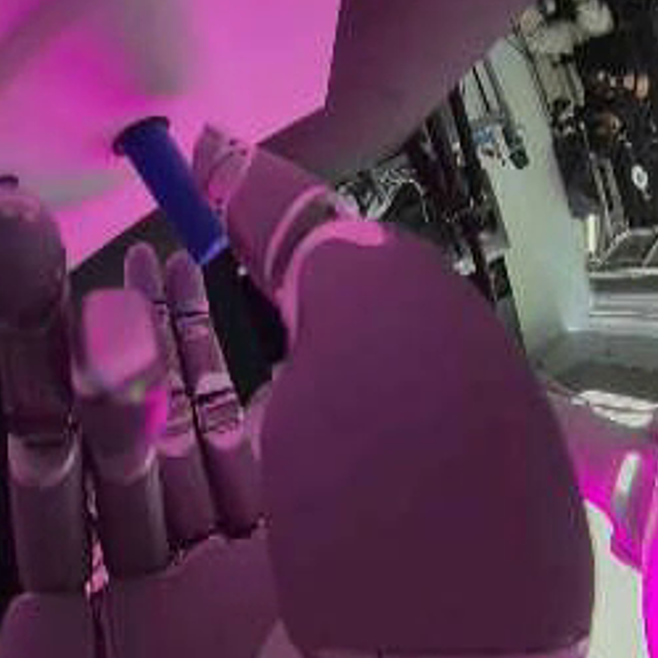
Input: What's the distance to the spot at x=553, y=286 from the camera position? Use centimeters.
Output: 264
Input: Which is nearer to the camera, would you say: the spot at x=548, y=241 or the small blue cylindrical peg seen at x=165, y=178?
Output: small blue cylindrical peg seen at x=165, y=178
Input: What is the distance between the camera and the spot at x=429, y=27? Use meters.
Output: 0.17
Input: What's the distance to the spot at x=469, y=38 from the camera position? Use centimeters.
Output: 21
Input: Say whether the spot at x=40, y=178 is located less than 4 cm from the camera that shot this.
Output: nope
